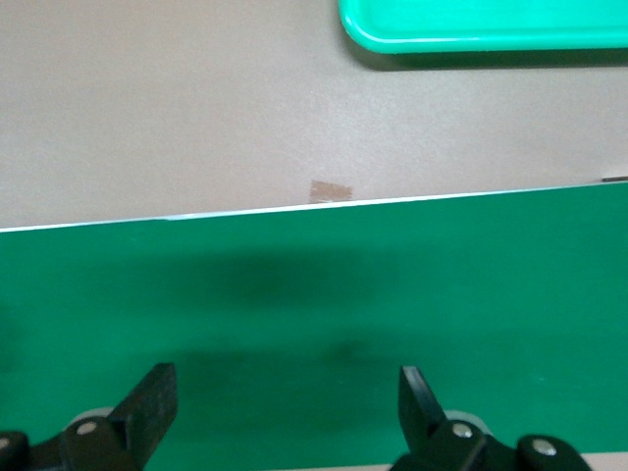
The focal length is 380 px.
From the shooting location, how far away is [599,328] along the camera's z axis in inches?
7.93

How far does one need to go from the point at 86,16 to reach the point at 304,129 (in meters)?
0.169

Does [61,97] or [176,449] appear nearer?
[176,449]

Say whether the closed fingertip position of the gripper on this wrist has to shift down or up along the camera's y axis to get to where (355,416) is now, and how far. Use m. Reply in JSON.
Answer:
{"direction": "down", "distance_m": 0.041}

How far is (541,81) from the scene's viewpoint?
0.256 m

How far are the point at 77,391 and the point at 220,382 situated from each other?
8.4cm

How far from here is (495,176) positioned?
26.4 cm

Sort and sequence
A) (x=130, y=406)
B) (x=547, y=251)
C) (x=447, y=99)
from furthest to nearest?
1. (x=447, y=99)
2. (x=547, y=251)
3. (x=130, y=406)

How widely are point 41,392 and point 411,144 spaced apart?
0.905 feet

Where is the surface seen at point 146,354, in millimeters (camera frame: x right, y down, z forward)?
(-95, 66, 212)

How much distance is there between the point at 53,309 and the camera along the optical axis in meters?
0.211

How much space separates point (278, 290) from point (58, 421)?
0.151 meters

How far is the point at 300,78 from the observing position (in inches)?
10.27

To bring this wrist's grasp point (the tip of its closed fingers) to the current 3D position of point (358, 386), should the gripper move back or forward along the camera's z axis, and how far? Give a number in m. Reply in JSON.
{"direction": "forward", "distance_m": 0.046}

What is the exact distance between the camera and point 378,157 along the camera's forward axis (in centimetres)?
26.5

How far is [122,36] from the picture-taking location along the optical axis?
0.857 feet

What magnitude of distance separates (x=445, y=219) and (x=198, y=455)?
0.631 ft

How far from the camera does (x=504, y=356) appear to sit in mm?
205

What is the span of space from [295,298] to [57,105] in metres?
0.224

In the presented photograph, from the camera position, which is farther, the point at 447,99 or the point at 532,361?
the point at 447,99

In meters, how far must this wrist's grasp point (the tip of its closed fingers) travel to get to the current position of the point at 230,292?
0.063

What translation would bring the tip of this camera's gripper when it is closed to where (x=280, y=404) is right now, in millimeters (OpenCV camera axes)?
(-10, 34, 48)

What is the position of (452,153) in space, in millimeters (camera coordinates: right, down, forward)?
(95, -58, 263)

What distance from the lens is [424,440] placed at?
0.373 ft

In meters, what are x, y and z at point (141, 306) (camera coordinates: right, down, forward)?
(-0.097, 0.038, 0.209)

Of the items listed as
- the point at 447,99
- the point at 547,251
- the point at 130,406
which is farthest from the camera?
the point at 447,99

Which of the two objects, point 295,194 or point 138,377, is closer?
point 138,377
